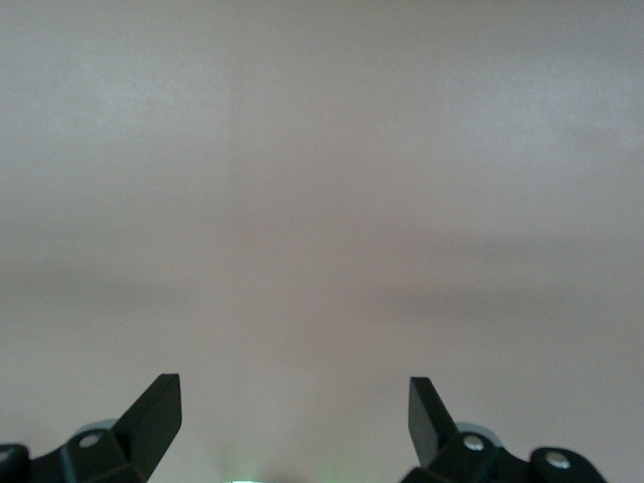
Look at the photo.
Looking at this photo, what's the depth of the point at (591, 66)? approximately 52.0 cm
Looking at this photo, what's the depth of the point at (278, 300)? approximately 59.2 cm
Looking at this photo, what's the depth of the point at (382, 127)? approximately 53.8 cm
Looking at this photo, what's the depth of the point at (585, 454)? approximately 64.9 cm
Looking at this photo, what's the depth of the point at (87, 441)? approximately 10.3 cm
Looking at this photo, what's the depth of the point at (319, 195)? approximately 55.7 cm
